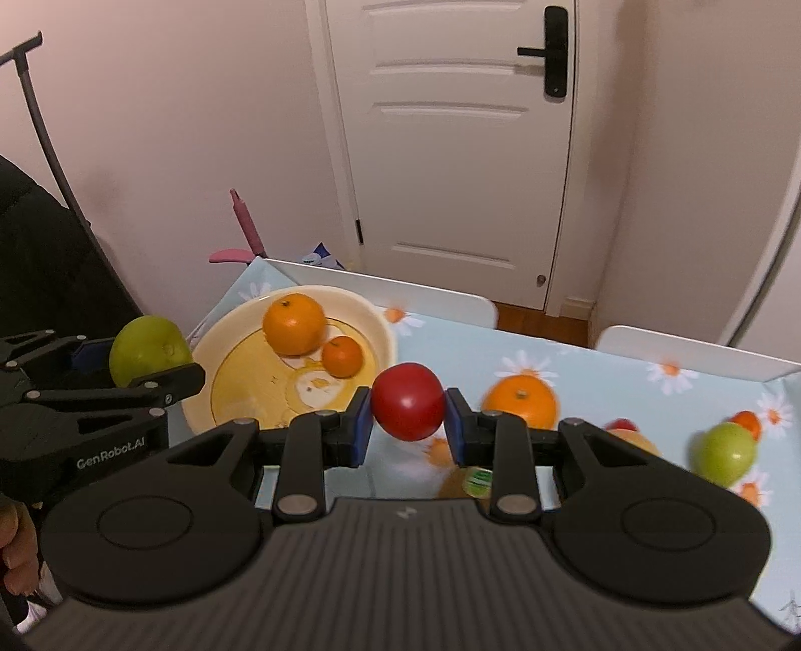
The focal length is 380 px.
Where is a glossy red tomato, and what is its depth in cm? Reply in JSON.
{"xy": [407, 401], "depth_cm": 12.9}
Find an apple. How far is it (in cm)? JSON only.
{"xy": [151, 344], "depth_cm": 17.1}
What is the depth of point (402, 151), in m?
1.200
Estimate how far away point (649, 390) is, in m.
0.286
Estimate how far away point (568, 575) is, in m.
0.039
